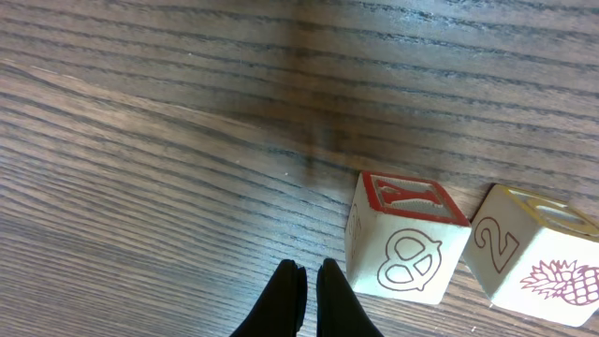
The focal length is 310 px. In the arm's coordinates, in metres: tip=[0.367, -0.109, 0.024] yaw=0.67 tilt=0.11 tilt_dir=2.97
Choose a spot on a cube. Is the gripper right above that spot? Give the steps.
Cube: pixel (408, 229)
Where the gripper would land: (303, 224)
Error right in the picture ≈ 0.032 m
Error up in the picture ≈ 0.019 m
Picture right, in the arm's axes = (cos(yaw), sin(yaw)) = (cos(0.67), sin(0.67)) = (0.784, 0.621)
Picture up, in the arm's axes = (-sin(yaw), cos(yaw)) = (-0.621, 0.784)
Move = error right · picture right + error up · picture up = 0.032 · (0.784, 0.621) + 0.019 · (-0.621, 0.784) = (0.013, 0.035) m
New position = tip + move = (0.367, -0.109) + (0.013, 0.035) = (0.380, -0.074) m
Length of the move = √(0.013² + 0.035²) = 0.037 m
Lined up (within 0.02 m)? 0.037 ≥ 0.02, so no
